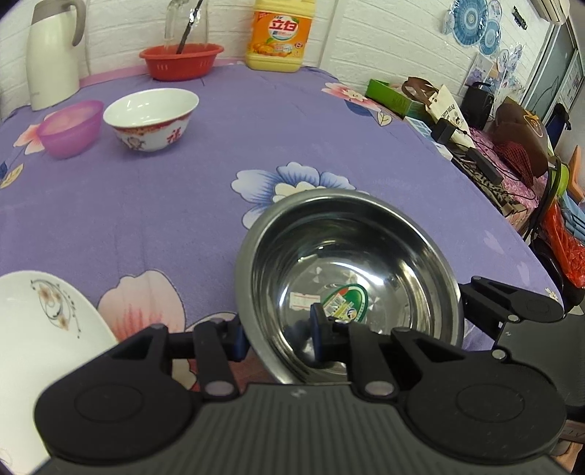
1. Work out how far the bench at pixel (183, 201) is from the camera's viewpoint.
8.8 inches
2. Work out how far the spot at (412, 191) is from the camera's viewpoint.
12.6 inches
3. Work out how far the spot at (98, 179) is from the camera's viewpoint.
8.6 inches
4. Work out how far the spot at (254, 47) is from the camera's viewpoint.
20.1 inches
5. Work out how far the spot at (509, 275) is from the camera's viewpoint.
10.3 inches
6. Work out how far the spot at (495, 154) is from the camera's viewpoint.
35.6 inches
